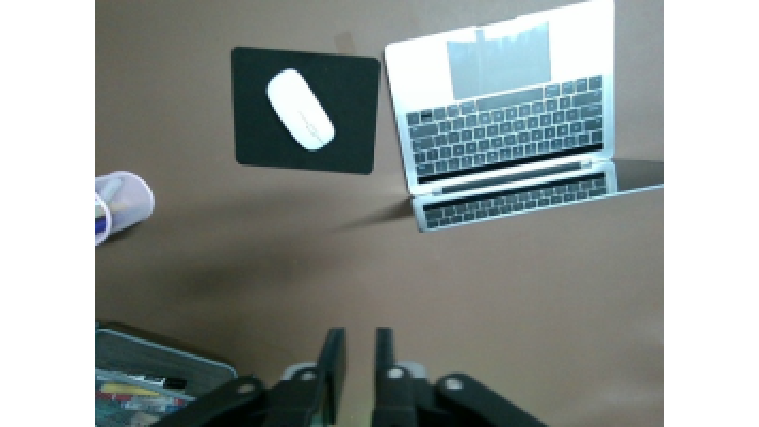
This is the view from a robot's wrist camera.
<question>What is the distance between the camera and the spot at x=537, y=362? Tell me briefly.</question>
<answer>Estimated at 60.4 cm.</answer>
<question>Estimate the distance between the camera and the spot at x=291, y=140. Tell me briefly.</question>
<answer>About 50.1 cm.</answer>
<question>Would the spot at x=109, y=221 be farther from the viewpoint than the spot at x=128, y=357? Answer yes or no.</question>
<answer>No.</answer>
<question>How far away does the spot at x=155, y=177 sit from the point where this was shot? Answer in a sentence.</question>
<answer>That's 51.9 cm.</answer>
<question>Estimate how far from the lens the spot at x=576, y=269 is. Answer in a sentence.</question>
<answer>The spot at x=576, y=269 sits about 55.4 cm away.</answer>
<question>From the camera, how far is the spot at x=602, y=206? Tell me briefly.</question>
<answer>Approximately 52.4 cm.</answer>
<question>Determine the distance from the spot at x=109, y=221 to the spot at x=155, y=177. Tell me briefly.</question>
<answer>About 10.2 cm apart.</answer>
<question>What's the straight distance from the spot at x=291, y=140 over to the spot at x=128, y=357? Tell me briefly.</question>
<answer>roughly 46.0 cm</answer>
